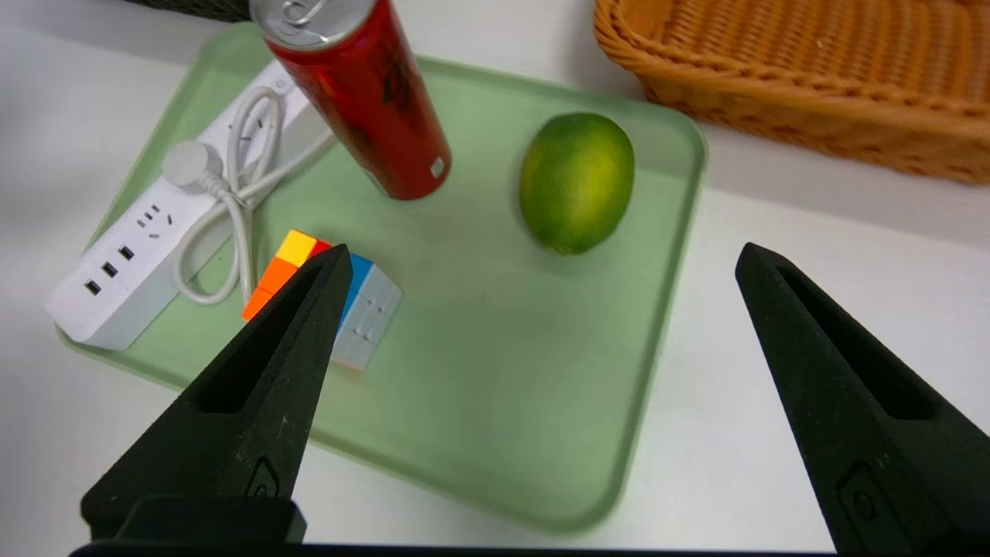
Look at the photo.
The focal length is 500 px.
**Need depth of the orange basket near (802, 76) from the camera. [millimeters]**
237

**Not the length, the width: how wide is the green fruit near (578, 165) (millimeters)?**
61

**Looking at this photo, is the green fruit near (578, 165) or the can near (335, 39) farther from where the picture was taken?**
green fruit

